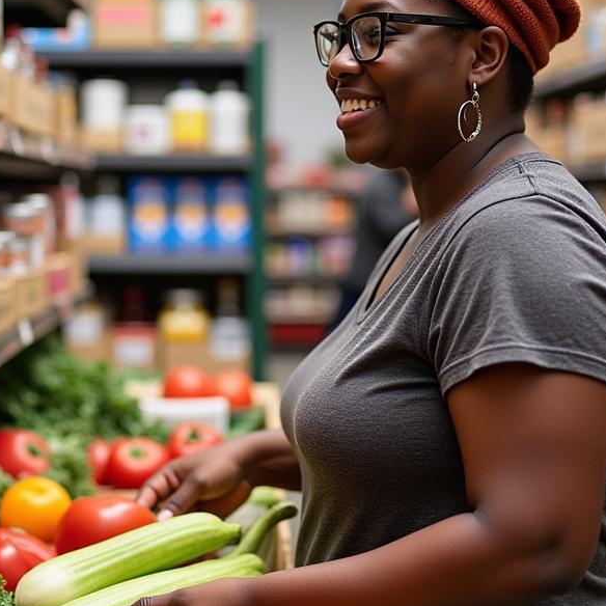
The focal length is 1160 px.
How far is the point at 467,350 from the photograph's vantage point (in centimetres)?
135

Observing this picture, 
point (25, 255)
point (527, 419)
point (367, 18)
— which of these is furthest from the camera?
point (25, 255)

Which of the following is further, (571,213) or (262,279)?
(262,279)

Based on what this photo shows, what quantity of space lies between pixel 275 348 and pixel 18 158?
10.0m

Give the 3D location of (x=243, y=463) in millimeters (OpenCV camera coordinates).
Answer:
(-116, 313, 2248)

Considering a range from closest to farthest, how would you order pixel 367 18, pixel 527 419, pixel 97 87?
pixel 527 419 → pixel 367 18 → pixel 97 87

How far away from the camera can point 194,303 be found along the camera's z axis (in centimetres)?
600

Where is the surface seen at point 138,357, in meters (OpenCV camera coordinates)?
(-0.84, 0.28, 5.85)

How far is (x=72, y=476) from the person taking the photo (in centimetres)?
288

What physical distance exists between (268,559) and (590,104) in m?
3.68

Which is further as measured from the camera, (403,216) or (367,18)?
(403,216)

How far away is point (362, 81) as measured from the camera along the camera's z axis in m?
1.62

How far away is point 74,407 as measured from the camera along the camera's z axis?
351 cm

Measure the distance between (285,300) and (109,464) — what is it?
10286 mm

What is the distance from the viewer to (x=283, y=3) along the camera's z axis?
1347cm

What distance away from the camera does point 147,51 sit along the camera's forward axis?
586 cm

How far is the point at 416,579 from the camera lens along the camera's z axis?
53.1 inches

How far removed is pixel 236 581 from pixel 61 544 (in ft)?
2.37

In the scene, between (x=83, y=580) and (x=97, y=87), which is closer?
(x=83, y=580)

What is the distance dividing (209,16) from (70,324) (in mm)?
1699

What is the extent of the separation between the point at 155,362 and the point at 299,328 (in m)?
7.30

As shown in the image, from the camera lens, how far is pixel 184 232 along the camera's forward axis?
594 centimetres

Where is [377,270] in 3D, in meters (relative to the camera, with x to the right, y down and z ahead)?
(0.12, -0.05, 1.94)
